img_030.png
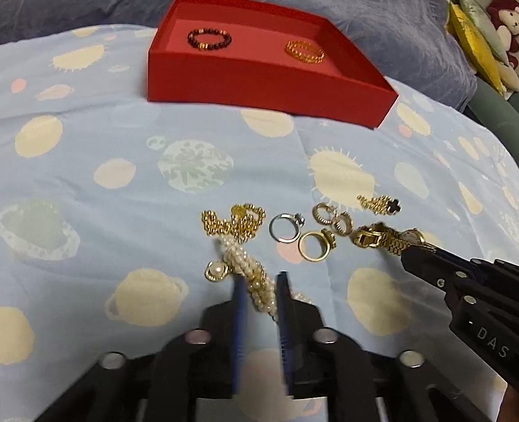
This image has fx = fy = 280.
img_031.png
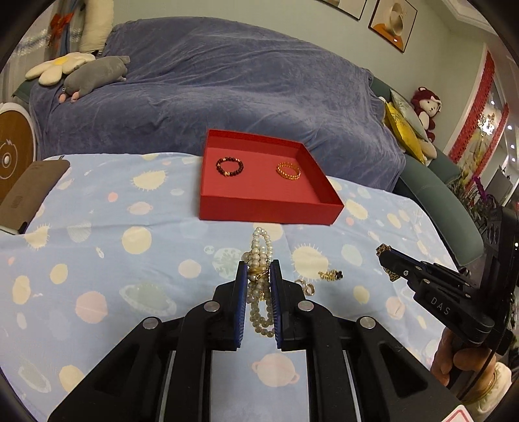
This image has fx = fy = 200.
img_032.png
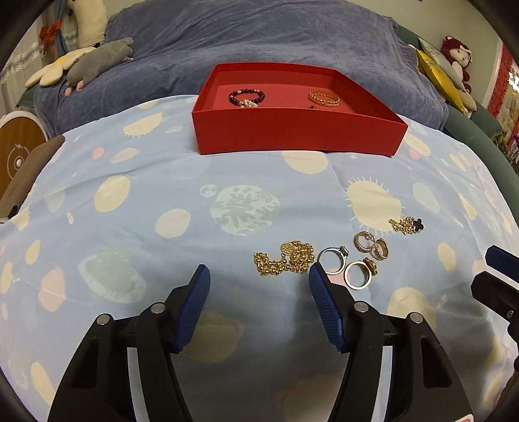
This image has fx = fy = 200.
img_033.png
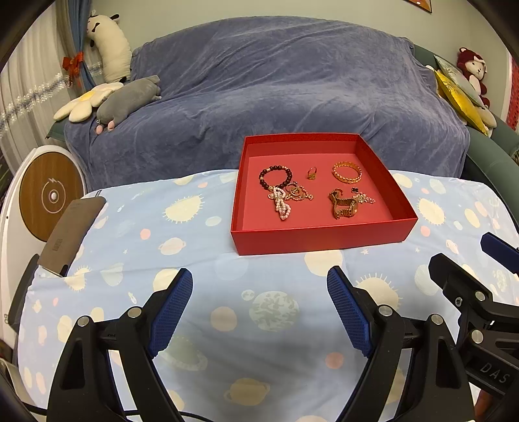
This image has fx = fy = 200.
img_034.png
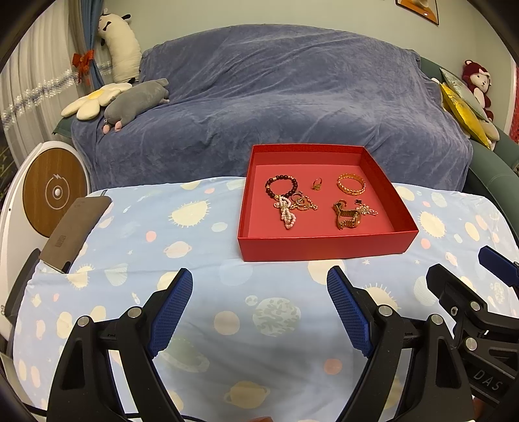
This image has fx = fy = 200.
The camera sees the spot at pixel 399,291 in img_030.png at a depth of 7.0 inches.
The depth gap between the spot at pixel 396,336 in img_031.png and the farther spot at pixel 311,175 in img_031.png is 8.4 inches.
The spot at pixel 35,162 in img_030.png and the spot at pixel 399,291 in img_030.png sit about 11.0 inches from each other.
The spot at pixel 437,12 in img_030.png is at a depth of 37.8 inches.
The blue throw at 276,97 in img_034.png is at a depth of 32.1 inches.
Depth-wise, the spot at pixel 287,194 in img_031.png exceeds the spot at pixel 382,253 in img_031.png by 8.6 inches.
